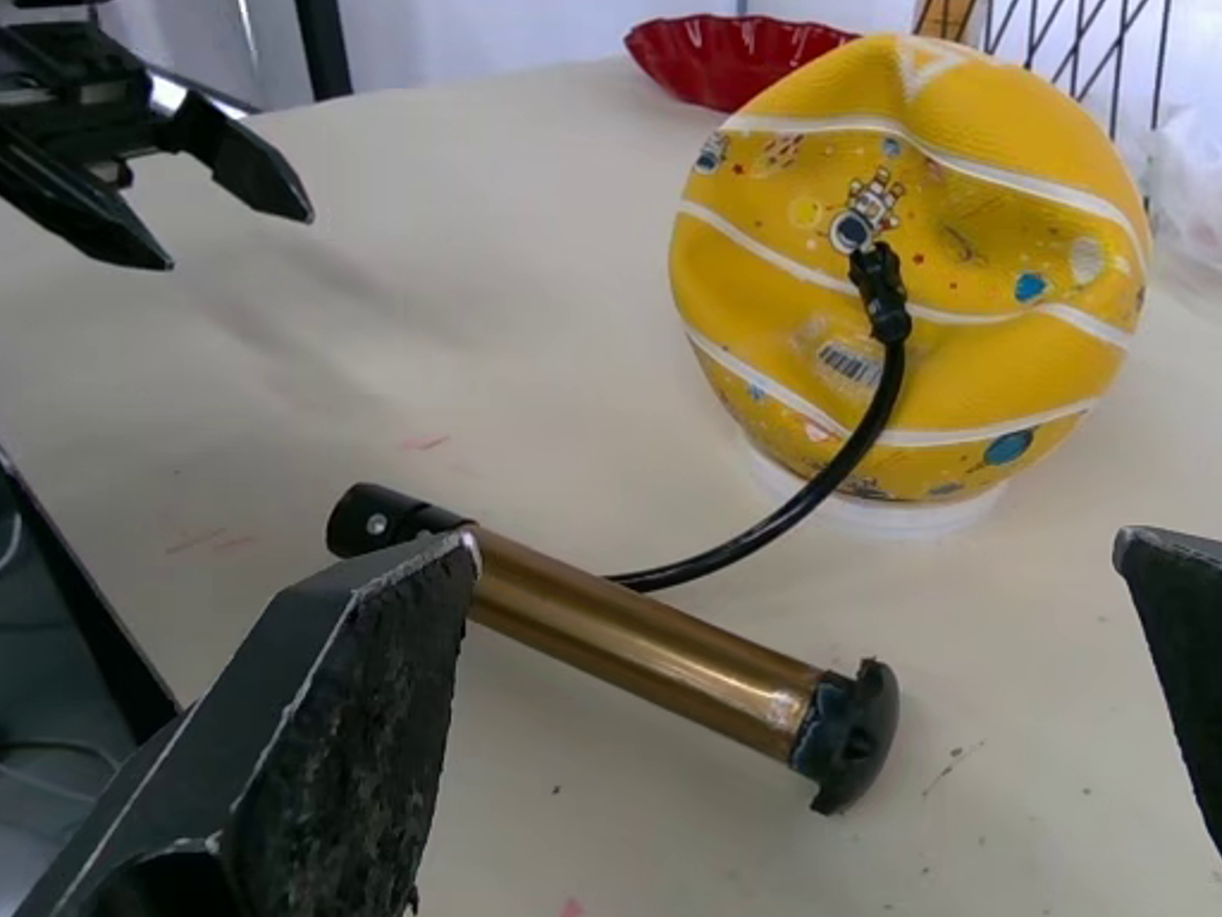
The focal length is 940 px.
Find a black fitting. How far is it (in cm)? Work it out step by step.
Position in the image: (877, 263)
Endpoints: (869, 246), (891, 342)
Size in the image = sqrt((891 - 869)**2 + (342 - 246)**2) = 98 px
Physical size ~ 3.6 cm
Depth = focal length * physical size / size in the image = 940 * 3.6 / 98 = 34.5 cm
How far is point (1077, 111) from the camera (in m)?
0.320
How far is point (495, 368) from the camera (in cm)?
45.7
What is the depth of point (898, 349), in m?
0.336
